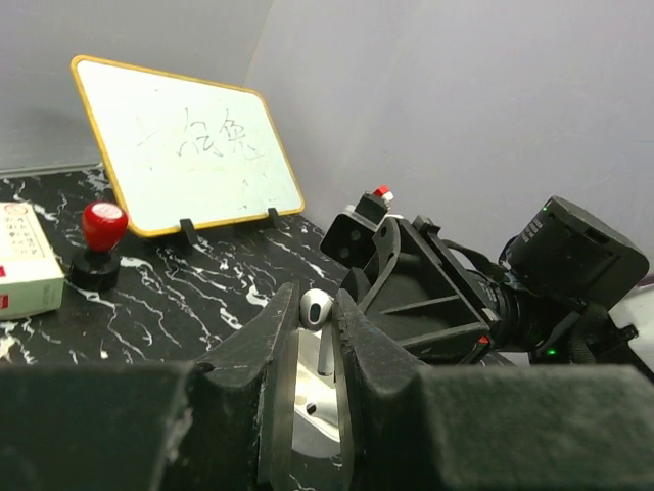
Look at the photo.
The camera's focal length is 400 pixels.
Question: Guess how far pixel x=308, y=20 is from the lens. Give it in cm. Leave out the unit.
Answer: 64

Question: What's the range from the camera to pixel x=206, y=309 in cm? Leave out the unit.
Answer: 40

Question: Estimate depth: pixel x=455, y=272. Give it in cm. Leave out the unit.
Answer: 24

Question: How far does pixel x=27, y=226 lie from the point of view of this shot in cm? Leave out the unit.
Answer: 34

